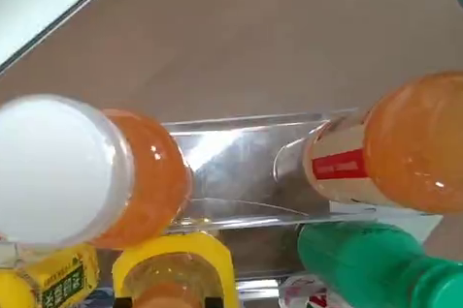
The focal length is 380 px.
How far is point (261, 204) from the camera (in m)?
0.284
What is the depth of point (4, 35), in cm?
48.9
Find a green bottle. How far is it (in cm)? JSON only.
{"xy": [372, 262], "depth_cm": 23.9}
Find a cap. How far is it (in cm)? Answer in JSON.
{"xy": [50, 170], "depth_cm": 9.0}
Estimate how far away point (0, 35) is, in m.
0.489
